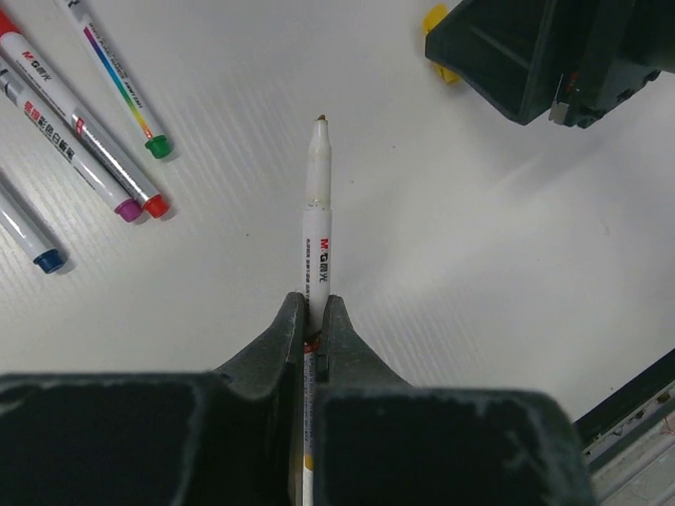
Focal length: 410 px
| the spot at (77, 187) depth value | 8 in |
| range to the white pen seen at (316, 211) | 5 in |
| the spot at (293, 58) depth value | 8 in |
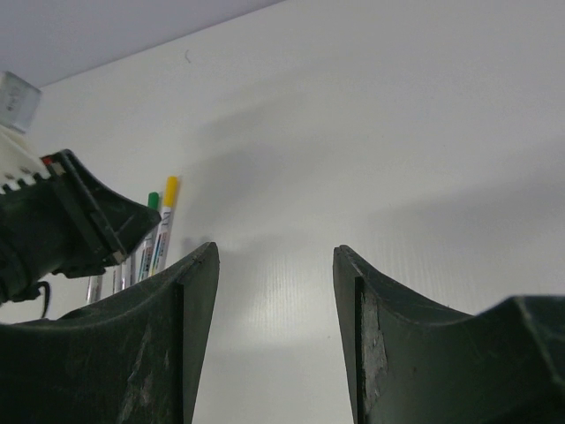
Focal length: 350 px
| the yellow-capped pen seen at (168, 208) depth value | 17 in |
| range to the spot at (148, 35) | 23 in |
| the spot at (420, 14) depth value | 16 in |
